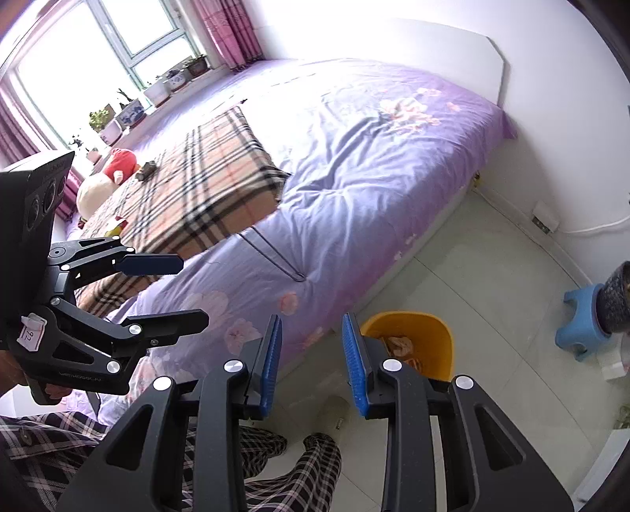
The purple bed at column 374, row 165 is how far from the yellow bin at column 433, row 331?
Approx. 0.429m.

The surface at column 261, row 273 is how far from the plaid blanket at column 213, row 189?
Approx. 0.266m.

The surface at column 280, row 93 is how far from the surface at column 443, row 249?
Approx. 1.070m.

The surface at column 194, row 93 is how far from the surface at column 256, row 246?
Approx. 1.790m.

